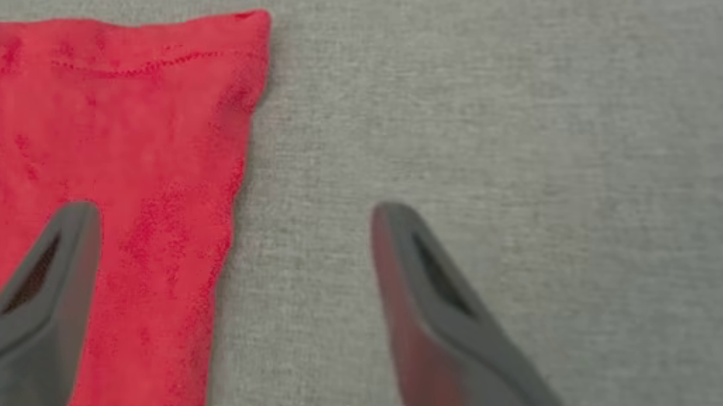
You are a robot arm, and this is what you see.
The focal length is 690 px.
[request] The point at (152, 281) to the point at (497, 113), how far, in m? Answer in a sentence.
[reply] The real-world distance between the point at (152, 281) and the point at (497, 113) is approximately 0.112 metres.
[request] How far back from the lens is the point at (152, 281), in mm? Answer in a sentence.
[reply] The point at (152, 281) appears at a camera distance of 183 millimetres.
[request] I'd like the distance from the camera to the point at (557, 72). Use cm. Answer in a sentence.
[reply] The point at (557, 72) has a depth from the camera of 22.2 centimetres.
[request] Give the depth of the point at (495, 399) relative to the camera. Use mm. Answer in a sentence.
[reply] The z-distance from the camera to the point at (495, 399) is 80 millimetres.
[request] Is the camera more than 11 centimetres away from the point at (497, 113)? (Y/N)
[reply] Y
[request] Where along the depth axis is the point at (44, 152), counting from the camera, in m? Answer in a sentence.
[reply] From the viewpoint of this photo, the point at (44, 152) is 0.202 metres away.
